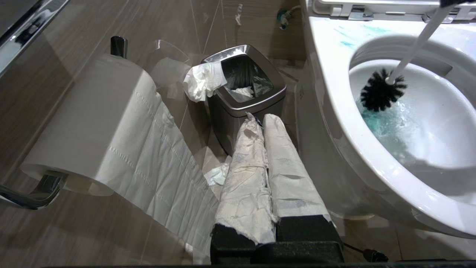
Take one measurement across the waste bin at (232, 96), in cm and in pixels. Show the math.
Physical size ≈ 22.0 cm
Endpoints: (209, 112), (276, 69)
Size in pixels = sqrt((276 - 209)^2 + (112 - 69)^2) = 80 px
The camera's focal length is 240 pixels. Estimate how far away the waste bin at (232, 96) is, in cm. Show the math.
Depth = focal length * physical size / size in pixels = 240 * 22.0 / 80 = 66.0 cm
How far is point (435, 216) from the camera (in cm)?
31.6
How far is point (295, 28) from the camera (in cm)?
95.6
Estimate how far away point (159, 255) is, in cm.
52.4
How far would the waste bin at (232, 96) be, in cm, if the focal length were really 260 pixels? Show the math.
Depth = focal length * physical size / size in pixels = 260 * 22.0 / 80 = 71.5 cm
